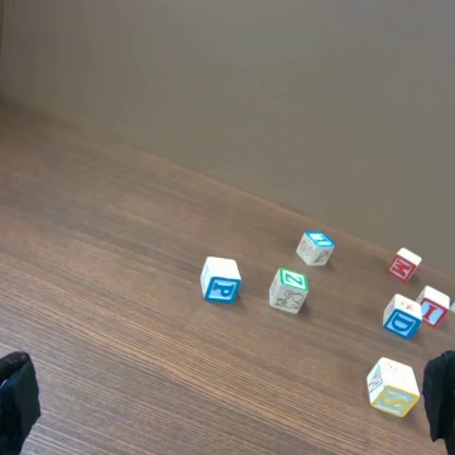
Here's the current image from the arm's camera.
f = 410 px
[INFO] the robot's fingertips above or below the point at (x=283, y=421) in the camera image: Above
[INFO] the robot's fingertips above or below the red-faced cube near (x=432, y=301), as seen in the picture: Below
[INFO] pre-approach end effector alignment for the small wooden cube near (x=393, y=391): Right: 13 cm, down: 19 cm
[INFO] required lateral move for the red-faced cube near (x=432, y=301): Right
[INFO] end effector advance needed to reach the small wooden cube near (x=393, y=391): 17 cm
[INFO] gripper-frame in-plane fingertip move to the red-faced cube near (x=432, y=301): Right: 22 cm, down: 21 cm
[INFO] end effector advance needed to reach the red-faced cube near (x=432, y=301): 31 cm
